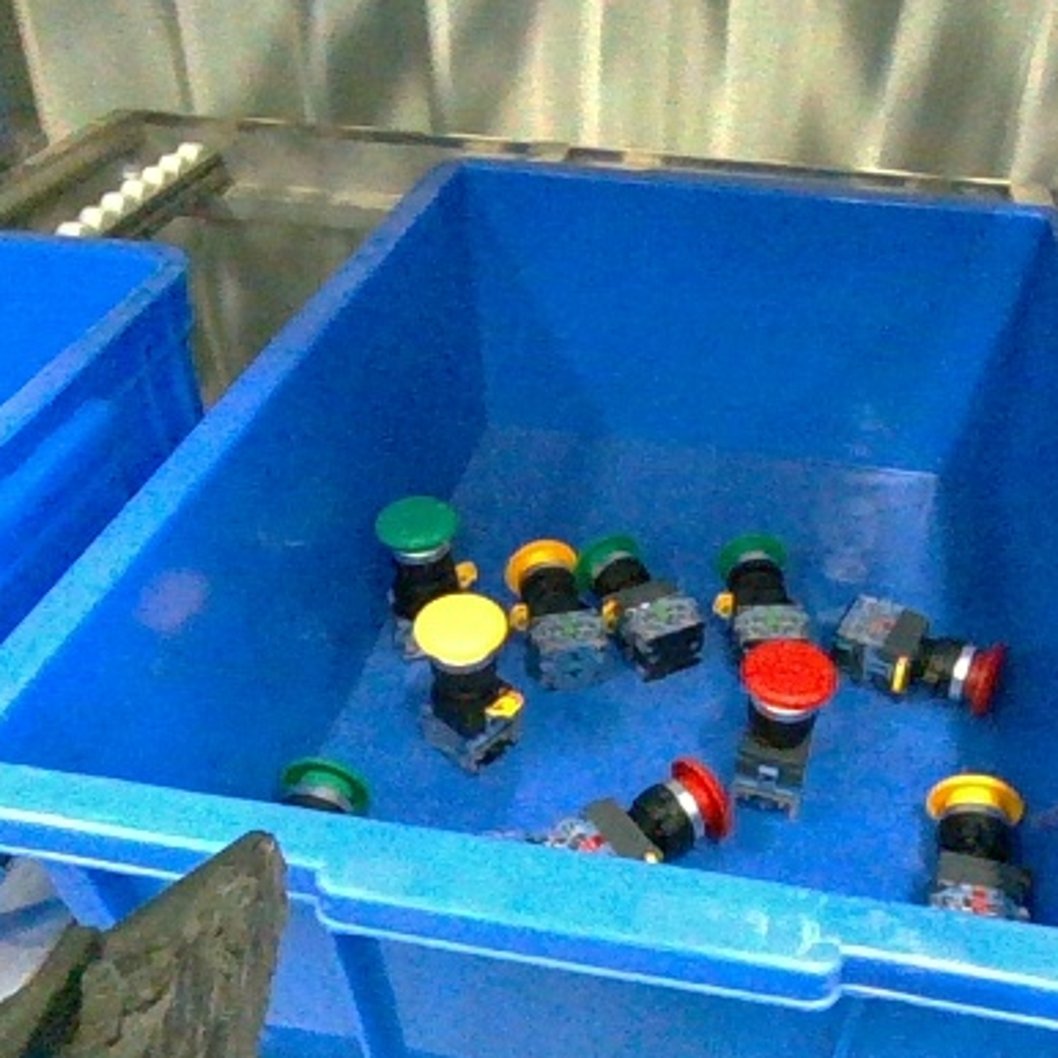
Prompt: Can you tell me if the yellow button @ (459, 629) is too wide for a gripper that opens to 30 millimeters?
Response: Yes.

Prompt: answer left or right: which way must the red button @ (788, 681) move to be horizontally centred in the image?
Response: Left.

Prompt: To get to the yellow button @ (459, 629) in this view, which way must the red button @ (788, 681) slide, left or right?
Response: Left.

